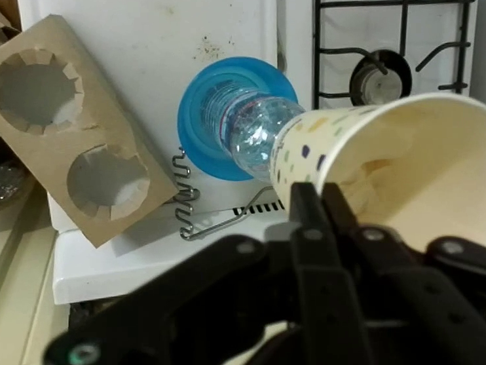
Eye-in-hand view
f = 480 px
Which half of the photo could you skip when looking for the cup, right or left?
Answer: Left.
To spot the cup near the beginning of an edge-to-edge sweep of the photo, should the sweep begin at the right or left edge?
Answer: Right.
